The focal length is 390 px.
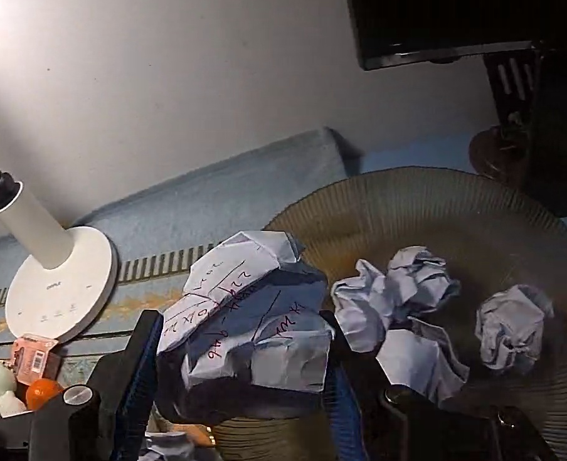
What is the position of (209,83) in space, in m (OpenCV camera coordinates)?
(-0.067, -0.138, 0.339)

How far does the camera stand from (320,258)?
0.303 metres

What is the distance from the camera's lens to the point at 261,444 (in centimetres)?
20.4

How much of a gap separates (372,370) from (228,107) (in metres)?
0.322

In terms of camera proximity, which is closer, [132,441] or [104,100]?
[132,441]

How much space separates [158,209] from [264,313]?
35.8cm

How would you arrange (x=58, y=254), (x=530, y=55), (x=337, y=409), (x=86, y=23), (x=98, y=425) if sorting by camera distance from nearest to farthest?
1. (x=98, y=425)
2. (x=337, y=409)
3. (x=86, y=23)
4. (x=530, y=55)
5. (x=58, y=254)

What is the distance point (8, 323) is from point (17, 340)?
0.046 m

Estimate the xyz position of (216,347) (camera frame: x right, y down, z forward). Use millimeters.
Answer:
(-16, 30, 93)

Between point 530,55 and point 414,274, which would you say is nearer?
point 414,274

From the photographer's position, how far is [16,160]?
0.368m

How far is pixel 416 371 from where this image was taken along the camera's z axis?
20.7cm

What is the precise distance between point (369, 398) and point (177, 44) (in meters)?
0.324

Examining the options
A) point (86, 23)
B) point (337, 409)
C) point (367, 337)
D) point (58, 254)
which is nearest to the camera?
point (337, 409)

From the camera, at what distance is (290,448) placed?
8.44 inches

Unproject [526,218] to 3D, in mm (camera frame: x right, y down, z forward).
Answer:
(187, -8, 253)

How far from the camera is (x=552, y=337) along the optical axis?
0.226 metres

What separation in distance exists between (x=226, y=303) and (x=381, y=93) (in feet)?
1.068

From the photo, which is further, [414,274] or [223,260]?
[414,274]

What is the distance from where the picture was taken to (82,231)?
1.358 feet

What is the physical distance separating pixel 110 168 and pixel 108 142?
0.037 m

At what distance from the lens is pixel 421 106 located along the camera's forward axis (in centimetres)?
37.4

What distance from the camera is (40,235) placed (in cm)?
35.7
